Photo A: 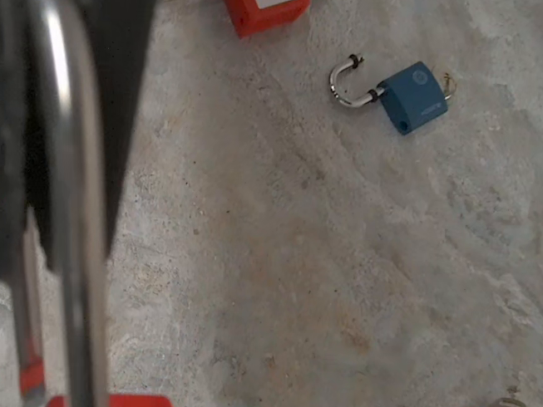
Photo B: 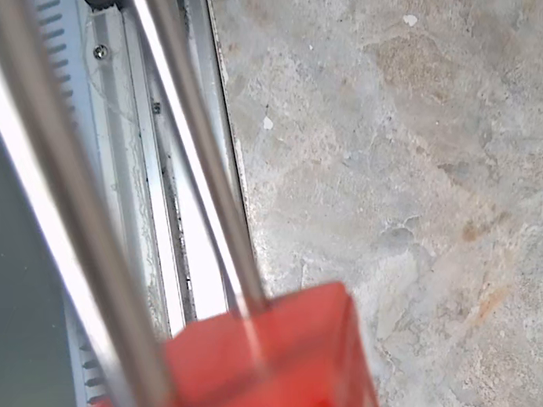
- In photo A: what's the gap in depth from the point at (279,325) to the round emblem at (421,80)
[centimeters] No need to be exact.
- The additional distance from the camera to the round emblem at (421,80), beyond the point at (279,325), is 8 cm.
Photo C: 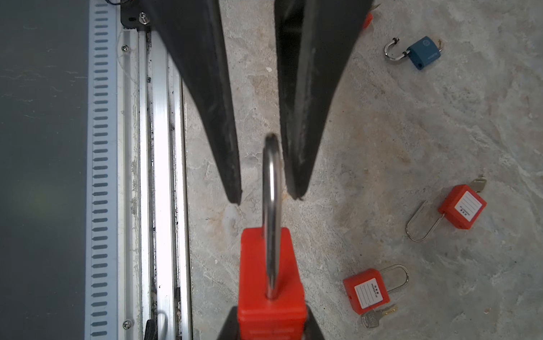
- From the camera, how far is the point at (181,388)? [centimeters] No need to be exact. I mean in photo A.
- From the look of it, the point at (181,388) is 32 cm from the camera.
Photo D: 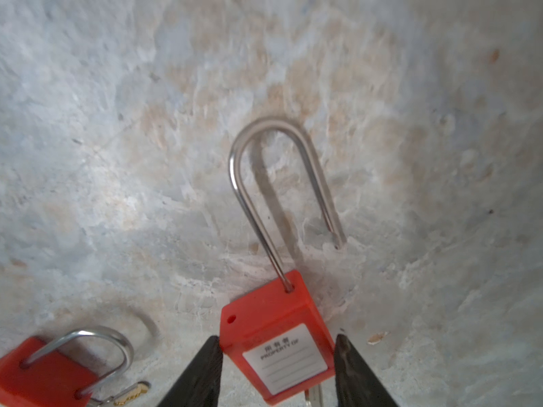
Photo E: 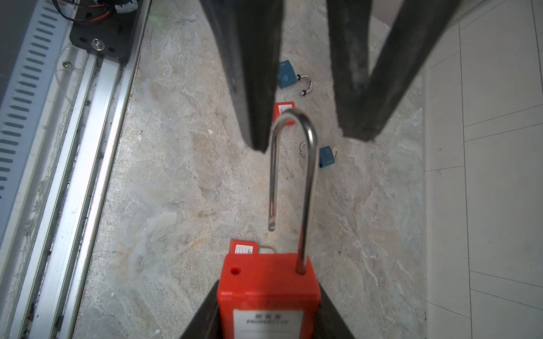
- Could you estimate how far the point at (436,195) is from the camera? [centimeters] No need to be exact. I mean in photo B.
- The point at (436,195) sits 33 cm from the camera.
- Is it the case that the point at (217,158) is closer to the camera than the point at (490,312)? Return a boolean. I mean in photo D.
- true
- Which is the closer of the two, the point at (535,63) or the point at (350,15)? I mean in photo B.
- Comparing the point at (535,63) with the point at (350,15), the nearer to the camera is the point at (535,63).
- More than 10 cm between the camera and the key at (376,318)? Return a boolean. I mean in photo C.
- true
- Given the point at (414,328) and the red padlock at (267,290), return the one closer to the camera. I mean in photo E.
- From the camera's viewpoint, the closer of the point at (414,328) and the red padlock at (267,290) is the red padlock at (267,290).
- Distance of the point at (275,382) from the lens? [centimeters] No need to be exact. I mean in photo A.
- The camera is separated from the point at (275,382) by 35 cm.
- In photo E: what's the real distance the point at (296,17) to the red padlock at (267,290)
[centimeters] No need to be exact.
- Measured in 3D, the distance from the point at (296,17) to the red padlock at (267,290) is 54 cm.
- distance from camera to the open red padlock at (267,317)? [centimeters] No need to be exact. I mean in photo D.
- The open red padlock at (267,317) appears at a camera distance of 9 cm.
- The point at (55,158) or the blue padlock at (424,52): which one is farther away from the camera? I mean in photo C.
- Checking the point at (55,158) against the blue padlock at (424,52), the farther from the camera turns out to be the blue padlock at (424,52).
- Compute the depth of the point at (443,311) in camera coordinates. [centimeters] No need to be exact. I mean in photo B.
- Relative to the camera, the point at (443,311) sits at a depth of 30 cm.
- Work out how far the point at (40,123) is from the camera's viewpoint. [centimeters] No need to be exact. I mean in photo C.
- The distance from the camera to the point at (40,123) comes out to 33 cm.
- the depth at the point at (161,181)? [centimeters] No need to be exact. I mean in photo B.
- The point at (161,181) sits 38 cm from the camera.
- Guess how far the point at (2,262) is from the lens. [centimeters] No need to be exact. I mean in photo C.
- The distance from the camera to the point at (2,262) is 29 cm.
